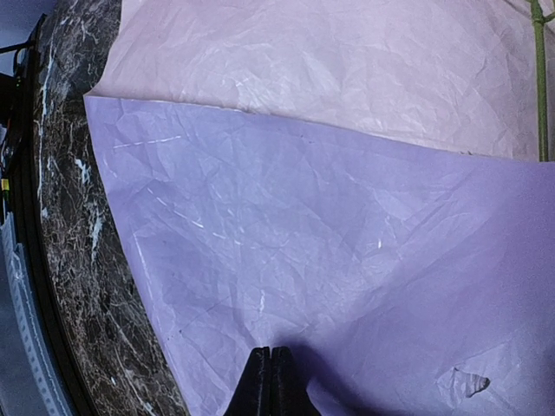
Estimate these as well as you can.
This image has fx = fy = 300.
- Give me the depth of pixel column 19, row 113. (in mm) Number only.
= 243
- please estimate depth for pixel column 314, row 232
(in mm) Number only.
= 93
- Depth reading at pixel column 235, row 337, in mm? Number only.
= 101
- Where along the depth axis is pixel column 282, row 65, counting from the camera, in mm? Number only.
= 104
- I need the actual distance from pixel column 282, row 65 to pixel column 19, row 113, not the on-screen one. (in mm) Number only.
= 326
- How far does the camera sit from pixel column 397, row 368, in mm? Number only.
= 76
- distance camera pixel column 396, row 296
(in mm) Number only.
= 80
